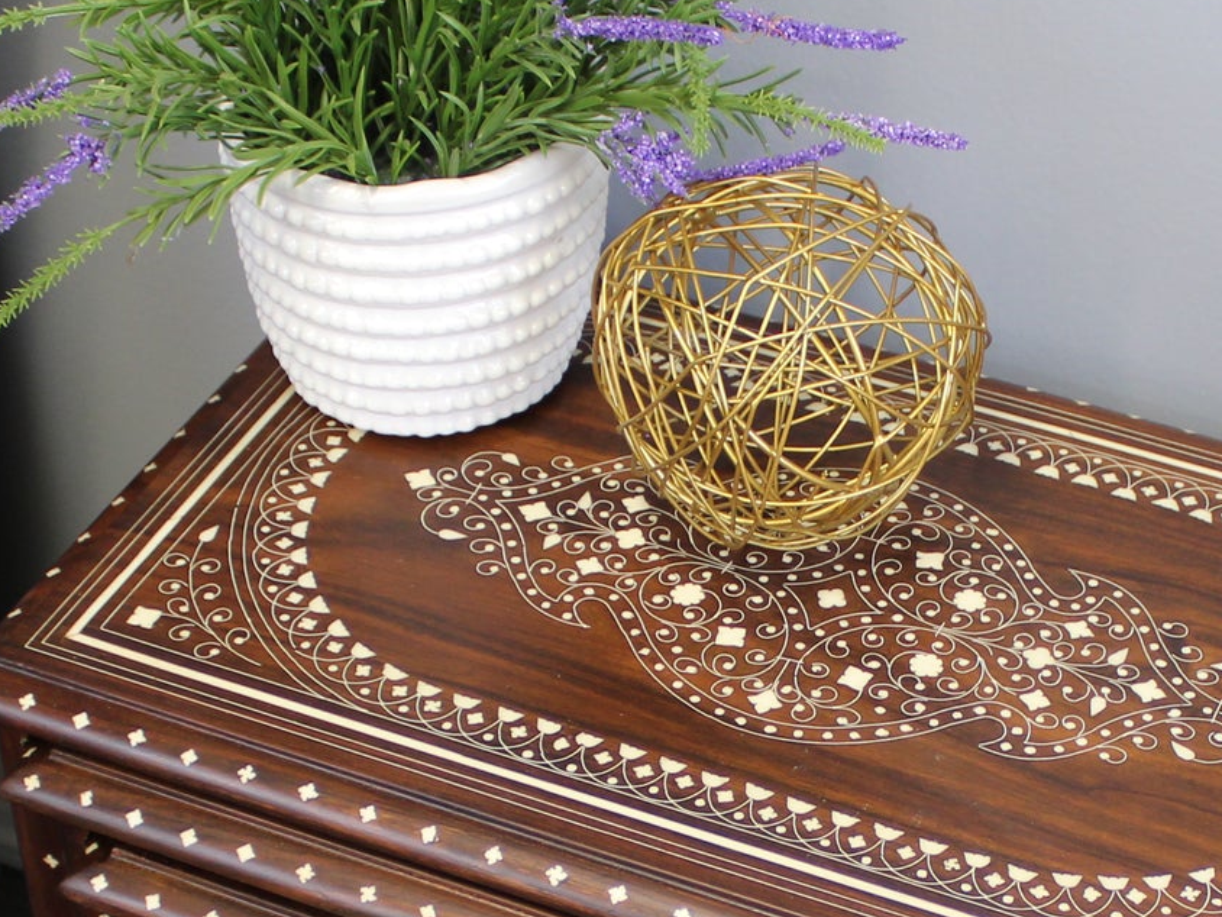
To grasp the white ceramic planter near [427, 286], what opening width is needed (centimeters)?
11.4 cm
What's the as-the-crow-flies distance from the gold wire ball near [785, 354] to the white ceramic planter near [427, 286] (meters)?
0.129 m
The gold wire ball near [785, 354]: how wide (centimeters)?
12.7 cm
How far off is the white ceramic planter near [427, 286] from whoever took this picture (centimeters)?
119.7 cm
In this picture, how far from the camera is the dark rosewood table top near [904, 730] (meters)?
1.170 m
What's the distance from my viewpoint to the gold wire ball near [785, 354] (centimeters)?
115.6 cm
